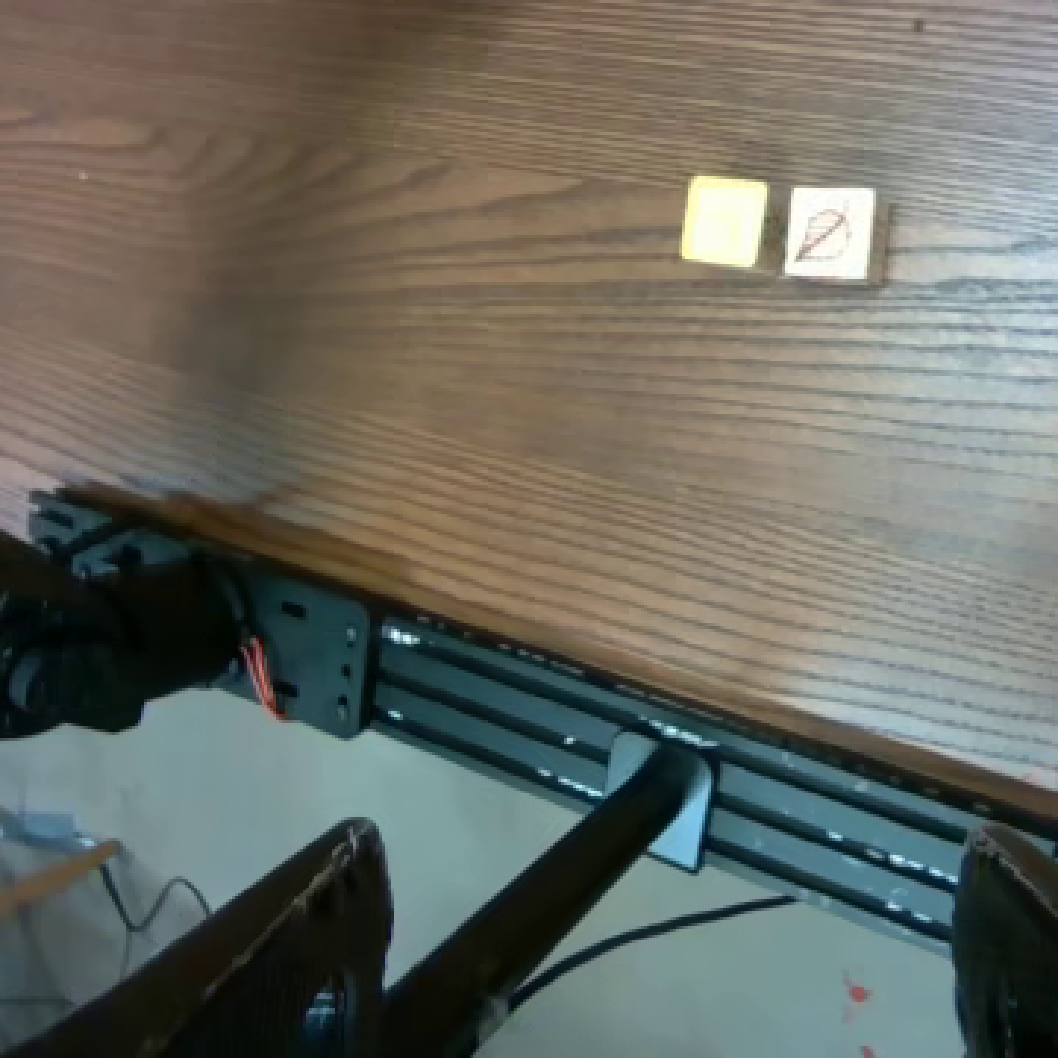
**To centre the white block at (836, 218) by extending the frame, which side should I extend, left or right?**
right

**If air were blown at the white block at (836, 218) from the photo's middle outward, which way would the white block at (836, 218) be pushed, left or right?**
right

